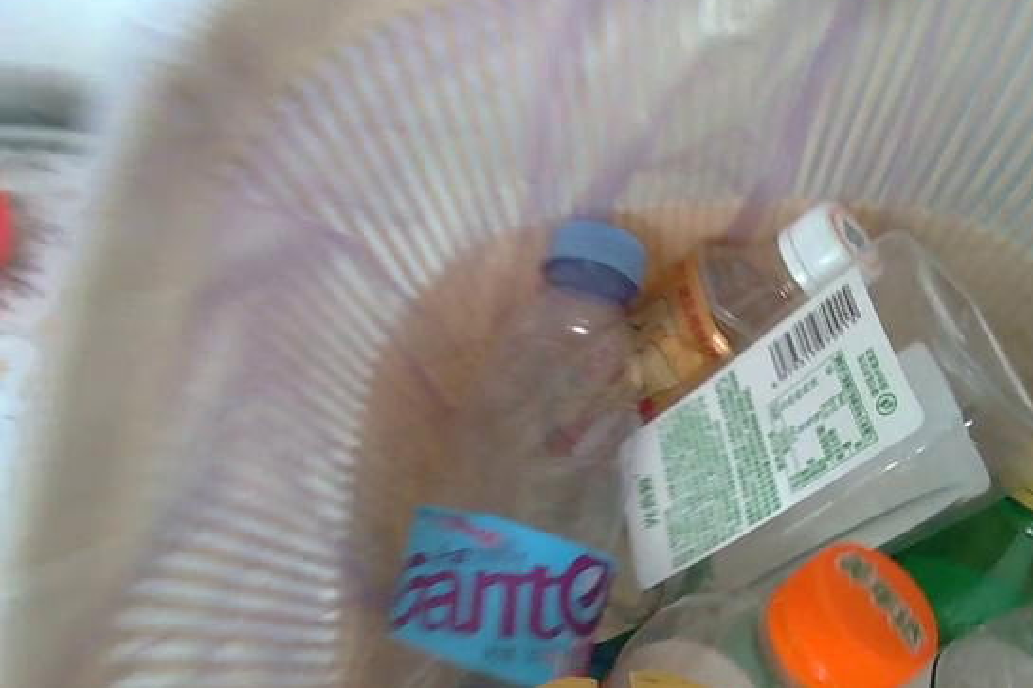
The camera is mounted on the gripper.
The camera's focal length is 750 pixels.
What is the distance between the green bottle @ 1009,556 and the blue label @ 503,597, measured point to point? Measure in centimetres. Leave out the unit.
14
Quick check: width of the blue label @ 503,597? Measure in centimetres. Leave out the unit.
4
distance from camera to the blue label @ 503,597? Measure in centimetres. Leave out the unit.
18
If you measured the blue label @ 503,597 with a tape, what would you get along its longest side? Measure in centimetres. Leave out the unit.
5
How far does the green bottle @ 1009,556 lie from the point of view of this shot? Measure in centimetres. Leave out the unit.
21
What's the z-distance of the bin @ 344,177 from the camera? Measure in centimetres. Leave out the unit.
17
